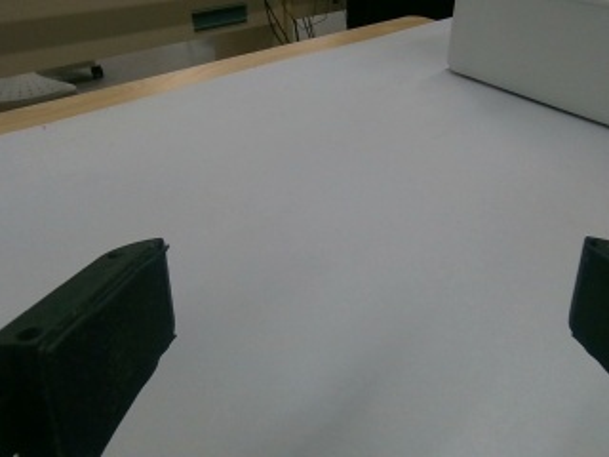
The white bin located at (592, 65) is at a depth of 12.7in.
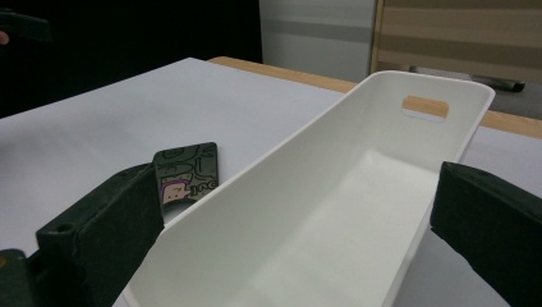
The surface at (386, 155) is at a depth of 12.0in.
